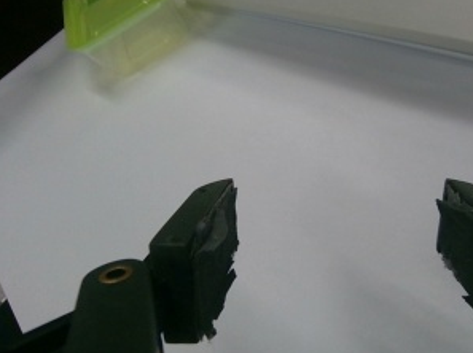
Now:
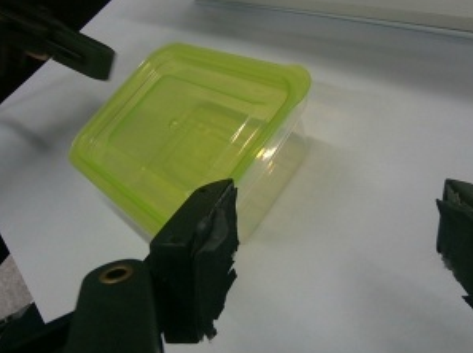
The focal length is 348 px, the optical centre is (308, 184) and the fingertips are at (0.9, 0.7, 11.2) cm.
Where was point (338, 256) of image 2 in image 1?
[326, 260]
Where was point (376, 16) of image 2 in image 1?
[361, 30]
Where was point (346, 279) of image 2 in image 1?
[334, 282]
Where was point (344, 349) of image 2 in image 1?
[332, 350]
